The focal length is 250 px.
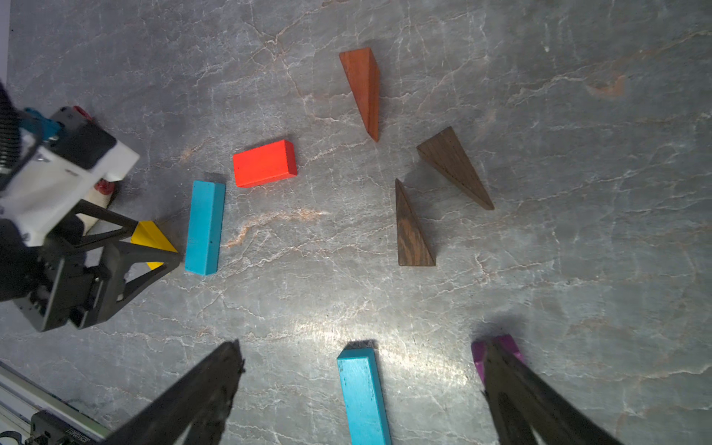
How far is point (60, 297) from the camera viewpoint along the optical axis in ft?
0.590

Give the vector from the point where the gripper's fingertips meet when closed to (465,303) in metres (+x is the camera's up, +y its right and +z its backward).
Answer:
(-0.011, 0.084, -0.099)

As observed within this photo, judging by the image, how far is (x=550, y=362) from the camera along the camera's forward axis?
0.177m

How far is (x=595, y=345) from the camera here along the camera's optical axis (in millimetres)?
169

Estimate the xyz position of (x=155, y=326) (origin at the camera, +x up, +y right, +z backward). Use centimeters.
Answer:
(-12.0, -23.8, -29.6)

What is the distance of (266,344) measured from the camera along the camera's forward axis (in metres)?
0.248

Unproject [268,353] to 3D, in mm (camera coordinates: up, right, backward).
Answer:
(-126, -87, -247)

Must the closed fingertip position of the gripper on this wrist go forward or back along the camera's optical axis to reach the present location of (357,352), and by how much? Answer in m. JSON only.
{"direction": "forward", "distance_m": 0.117}

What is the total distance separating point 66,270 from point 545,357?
1.146ft

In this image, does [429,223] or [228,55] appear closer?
[429,223]

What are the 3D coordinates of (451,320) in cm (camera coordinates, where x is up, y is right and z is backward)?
(-7.6, 7.5, -19.7)

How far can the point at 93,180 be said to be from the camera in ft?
0.587

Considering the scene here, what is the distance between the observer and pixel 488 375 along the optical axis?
0.299 ft

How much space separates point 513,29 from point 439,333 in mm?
223

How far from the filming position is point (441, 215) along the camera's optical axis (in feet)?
0.657

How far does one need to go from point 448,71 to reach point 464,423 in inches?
10.19

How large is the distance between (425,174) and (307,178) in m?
0.107

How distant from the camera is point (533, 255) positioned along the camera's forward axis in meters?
0.181

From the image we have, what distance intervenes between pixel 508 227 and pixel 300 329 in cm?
19.7

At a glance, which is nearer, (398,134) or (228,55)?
(398,134)

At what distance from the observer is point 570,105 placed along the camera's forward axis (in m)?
0.174

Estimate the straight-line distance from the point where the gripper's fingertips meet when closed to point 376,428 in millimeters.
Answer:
149

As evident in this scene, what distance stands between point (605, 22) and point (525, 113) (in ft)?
0.232

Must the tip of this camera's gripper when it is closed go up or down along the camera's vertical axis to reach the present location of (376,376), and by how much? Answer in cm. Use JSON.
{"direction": "down", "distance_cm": 7.2}
